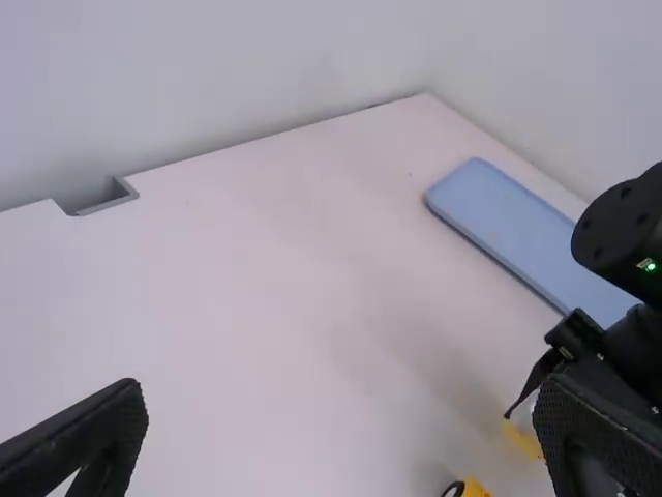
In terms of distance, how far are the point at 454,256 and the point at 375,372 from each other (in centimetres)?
23.1

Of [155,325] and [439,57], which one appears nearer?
[155,325]

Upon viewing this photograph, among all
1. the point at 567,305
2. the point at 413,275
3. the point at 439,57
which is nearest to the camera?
the point at 413,275

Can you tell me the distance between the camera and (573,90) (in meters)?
0.78

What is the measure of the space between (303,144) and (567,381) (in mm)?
535

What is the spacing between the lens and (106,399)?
0.264ft

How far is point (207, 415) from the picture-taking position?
10.99 inches

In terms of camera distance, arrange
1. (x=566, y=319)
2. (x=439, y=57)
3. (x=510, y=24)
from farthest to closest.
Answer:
(x=439, y=57)
(x=510, y=24)
(x=566, y=319)

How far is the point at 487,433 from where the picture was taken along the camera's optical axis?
1.180ft

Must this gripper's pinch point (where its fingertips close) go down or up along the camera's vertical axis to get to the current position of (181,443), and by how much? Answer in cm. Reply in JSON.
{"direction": "down", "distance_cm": 9.0}

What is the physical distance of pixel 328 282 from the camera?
41.1 centimetres

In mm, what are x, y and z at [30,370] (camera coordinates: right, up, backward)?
(-198, -75, -256)

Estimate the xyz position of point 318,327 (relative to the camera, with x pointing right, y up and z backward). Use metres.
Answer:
(-0.020, -0.068, -0.367)

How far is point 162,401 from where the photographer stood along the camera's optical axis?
27.4cm

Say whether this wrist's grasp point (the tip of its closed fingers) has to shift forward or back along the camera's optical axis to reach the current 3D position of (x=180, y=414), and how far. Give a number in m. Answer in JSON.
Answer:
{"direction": "forward", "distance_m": 0.178}

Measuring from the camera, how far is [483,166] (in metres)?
0.76

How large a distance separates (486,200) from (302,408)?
19.46 inches

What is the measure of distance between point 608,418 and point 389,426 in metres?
0.28

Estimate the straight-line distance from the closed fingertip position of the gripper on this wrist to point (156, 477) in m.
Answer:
0.21

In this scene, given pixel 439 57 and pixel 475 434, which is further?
pixel 439 57

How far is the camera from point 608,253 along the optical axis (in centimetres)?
21.9

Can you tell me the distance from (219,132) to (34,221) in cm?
23.8

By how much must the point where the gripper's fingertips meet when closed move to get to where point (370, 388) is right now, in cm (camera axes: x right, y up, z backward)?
(2.6, -8.2, -25.0)

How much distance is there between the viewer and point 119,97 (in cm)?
36.7

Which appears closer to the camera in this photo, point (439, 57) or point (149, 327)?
point (149, 327)

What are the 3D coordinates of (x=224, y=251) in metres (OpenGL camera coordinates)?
(-0.110, 0.001, -0.387)

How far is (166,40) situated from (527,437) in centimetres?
46.7
